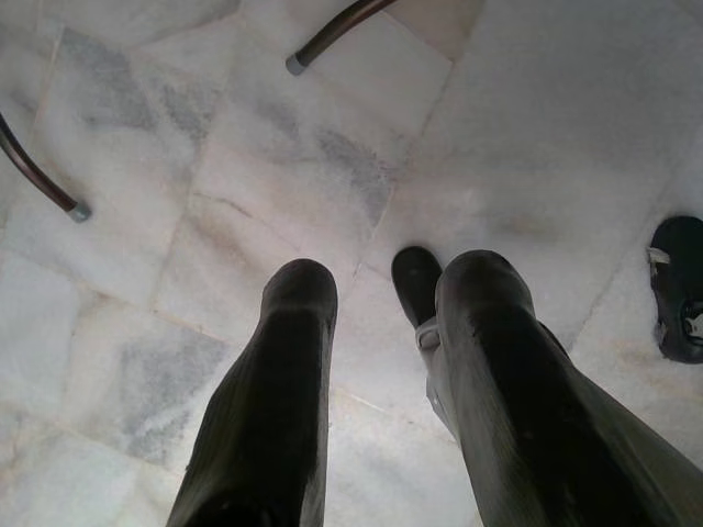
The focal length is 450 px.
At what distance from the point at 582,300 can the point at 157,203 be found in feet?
2.013

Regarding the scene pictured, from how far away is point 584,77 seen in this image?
0.571 meters

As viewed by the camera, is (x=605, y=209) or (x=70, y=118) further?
(x=70, y=118)

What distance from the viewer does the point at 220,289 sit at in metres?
0.654

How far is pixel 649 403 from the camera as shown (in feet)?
2.007

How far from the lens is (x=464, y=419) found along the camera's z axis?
0.278 feet

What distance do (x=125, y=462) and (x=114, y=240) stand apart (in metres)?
0.352

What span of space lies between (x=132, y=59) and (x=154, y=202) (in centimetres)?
20.3

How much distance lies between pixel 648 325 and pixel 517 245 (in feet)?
0.677

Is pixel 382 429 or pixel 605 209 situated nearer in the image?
pixel 605 209

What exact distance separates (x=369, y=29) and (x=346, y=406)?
1.725ft

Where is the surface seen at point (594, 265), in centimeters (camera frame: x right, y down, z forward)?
(32.1, 0.3, 59.7)

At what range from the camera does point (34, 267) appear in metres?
0.685

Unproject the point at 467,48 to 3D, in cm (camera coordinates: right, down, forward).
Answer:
(14.7, -28.0, 58.2)

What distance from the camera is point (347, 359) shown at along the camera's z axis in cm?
64.6

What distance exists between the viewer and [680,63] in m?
0.557

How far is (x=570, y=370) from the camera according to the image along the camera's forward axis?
6.8 cm

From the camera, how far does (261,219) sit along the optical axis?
2.086 ft

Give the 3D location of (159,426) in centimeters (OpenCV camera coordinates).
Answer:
(-30.2, 25.3, 69.0)

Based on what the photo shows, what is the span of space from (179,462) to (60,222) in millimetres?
410
